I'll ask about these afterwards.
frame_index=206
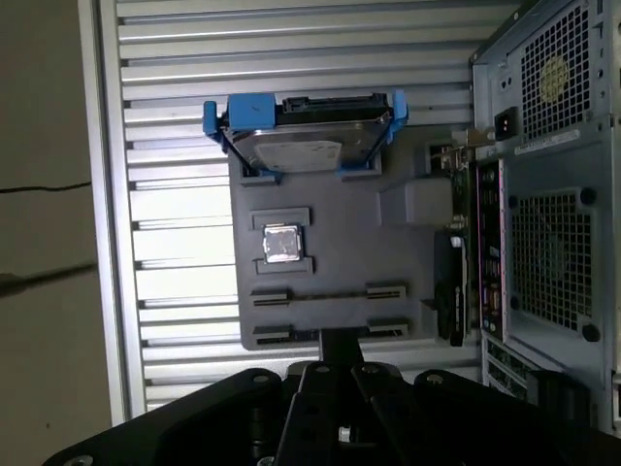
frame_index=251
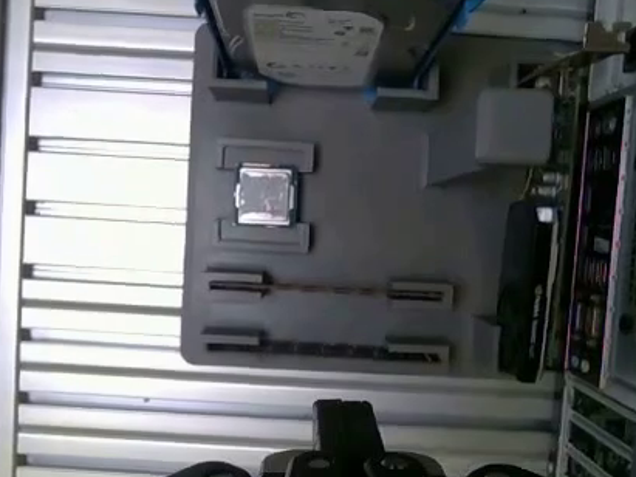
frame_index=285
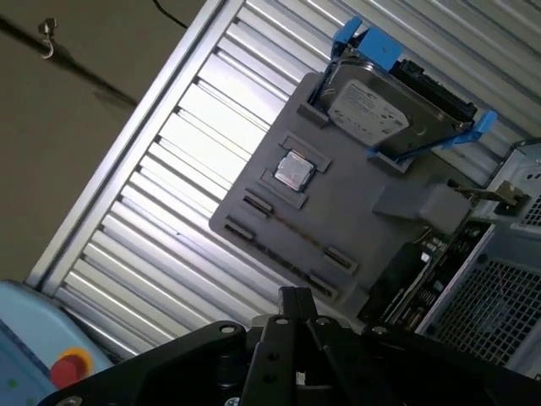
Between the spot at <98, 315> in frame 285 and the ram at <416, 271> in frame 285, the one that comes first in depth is the ram at <416, 271> in frame 285.
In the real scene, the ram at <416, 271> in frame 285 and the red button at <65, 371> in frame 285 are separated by 35.6cm, point to point.
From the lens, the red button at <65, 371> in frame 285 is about 33.2cm away.
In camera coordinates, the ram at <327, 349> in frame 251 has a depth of 37.0cm.
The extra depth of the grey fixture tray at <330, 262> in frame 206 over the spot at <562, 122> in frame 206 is 10.4cm.
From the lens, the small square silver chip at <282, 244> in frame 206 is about 35.9cm away.
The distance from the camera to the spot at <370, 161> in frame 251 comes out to 36.9cm.
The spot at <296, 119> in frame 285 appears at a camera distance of 36.4cm.
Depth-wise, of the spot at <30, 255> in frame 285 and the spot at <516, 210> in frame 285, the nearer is the spot at <516, 210> in frame 285.
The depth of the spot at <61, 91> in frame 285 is 111.7cm.
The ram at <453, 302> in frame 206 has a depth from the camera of 30.5cm.
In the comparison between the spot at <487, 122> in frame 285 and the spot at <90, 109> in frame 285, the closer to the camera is the spot at <487, 122> in frame 285.
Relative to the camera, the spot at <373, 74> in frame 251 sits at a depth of 33.4cm.
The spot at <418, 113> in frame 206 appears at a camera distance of 37.3cm.
